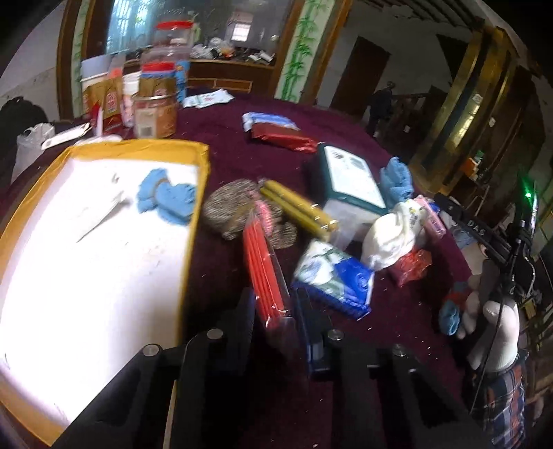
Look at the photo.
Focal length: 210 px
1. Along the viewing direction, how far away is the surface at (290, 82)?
~109.0 centimetres
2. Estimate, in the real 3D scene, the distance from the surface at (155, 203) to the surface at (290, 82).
~134.0 centimetres
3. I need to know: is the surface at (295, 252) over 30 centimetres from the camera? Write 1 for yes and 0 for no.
0
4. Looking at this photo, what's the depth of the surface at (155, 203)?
~18.8 centimetres
